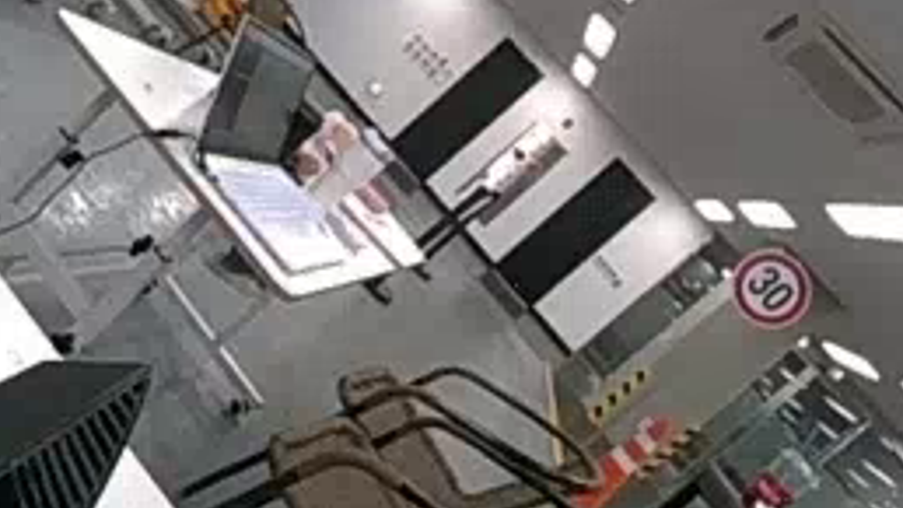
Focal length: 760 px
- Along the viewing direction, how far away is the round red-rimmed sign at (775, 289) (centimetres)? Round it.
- 456 cm
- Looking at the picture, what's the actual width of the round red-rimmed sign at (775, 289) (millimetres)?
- 486 mm
